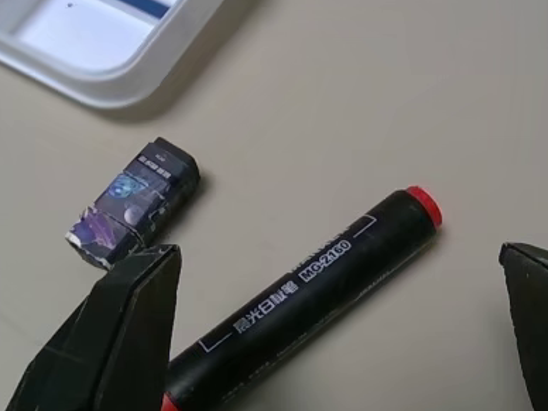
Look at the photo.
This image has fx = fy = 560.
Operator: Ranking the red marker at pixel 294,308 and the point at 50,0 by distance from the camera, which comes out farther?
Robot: The point at 50,0.
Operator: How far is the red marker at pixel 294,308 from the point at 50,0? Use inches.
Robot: ~6.0 inches.
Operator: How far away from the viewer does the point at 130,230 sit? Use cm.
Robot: ~16.4 centimetres.
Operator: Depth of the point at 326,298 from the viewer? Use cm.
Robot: ~15.2 centimetres.
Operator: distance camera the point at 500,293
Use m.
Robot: ~0.160 metres.
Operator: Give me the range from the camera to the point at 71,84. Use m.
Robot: ~0.192 metres.
